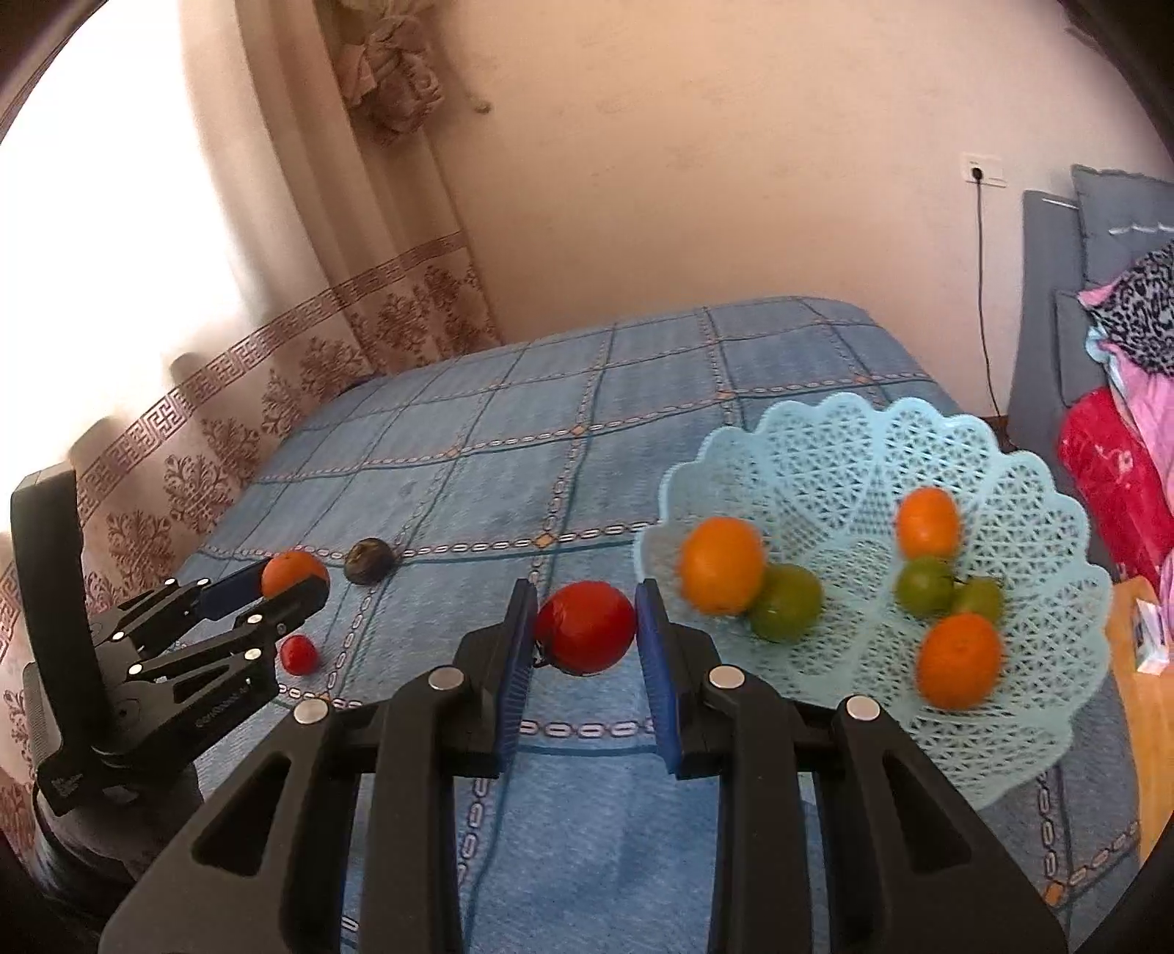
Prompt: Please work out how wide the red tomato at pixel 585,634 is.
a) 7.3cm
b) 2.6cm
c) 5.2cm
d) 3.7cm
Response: b

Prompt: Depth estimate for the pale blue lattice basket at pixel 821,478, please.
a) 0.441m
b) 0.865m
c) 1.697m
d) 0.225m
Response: d

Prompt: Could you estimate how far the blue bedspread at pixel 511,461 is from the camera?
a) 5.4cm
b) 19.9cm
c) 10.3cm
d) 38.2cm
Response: d

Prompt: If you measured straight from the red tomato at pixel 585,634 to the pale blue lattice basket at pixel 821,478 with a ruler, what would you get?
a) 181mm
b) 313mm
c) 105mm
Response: a

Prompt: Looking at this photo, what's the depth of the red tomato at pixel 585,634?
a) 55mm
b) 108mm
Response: b

